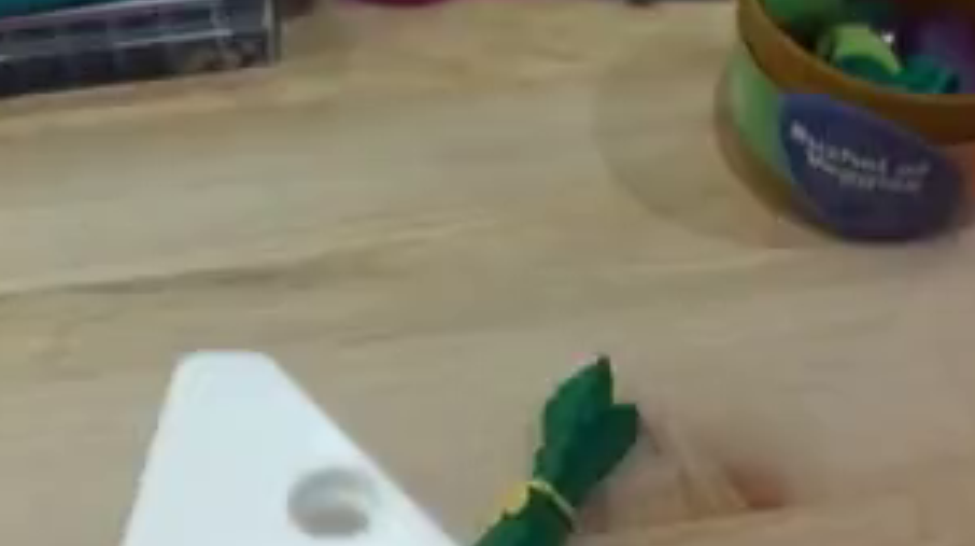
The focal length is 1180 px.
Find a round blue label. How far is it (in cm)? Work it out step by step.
Pixel: (876, 182)
Edge pixels: (783, 140), (950, 216)
Span in pixels = sqrt((950 - 783)**2 + (216 - 140)**2) = 183 px
Physical span ~ 7.3 cm
Distance = focal length * physical span / span in pixels = 1180 * 7.3 / 183 = 47.1 cm
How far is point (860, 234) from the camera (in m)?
0.486
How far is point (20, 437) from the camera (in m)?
0.457
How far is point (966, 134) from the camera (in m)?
0.423
